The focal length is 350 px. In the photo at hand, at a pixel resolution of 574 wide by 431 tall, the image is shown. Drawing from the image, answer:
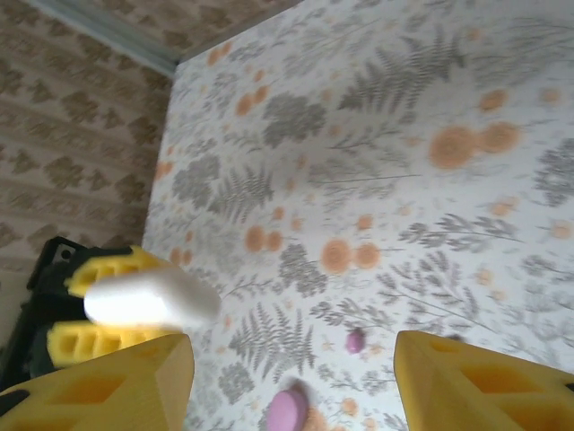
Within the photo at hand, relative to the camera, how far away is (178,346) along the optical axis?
0.273 ft

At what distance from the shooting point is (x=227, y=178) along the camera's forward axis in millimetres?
594

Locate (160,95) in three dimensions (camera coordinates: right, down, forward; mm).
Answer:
(-316, -294, 856)

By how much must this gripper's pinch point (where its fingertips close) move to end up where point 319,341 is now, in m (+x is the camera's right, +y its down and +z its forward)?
(0.034, 0.113, 0.319)

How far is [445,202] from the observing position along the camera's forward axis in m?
0.345

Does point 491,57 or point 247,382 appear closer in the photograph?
point 491,57

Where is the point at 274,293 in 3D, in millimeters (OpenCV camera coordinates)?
(-20, 105, 474)

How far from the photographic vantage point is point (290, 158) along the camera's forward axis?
1.647 feet

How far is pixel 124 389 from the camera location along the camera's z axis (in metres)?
0.064

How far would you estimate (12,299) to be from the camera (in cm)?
65.2

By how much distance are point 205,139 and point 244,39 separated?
0.647 feet

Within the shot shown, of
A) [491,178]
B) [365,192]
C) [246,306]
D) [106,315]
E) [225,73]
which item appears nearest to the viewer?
[106,315]

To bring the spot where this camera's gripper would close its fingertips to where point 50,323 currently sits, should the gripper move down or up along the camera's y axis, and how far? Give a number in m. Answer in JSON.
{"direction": "down", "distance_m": 0.023}

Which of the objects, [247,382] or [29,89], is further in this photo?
[29,89]

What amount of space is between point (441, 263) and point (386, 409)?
0.155 m

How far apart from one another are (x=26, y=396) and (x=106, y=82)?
850 millimetres

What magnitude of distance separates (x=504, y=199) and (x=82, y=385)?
1.114 feet

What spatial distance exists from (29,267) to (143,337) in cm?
66.9

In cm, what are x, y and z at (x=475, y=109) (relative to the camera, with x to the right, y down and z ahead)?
(18.4, -10.4, 34.2)

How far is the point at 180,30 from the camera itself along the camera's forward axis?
74.6 centimetres

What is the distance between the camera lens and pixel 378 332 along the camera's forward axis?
0.366 m

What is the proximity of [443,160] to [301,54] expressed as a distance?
0.952 ft

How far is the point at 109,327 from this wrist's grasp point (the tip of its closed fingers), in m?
0.115

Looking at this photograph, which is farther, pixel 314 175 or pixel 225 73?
pixel 225 73

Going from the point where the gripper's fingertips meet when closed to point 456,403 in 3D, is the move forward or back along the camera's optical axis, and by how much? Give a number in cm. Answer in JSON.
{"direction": "back", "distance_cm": 3.1}

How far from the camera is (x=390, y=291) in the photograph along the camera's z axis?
366mm

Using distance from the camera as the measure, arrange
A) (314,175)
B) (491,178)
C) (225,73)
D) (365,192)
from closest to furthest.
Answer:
1. (491,178)
2. (365,192)
3. (314,175)
4. (225,73)
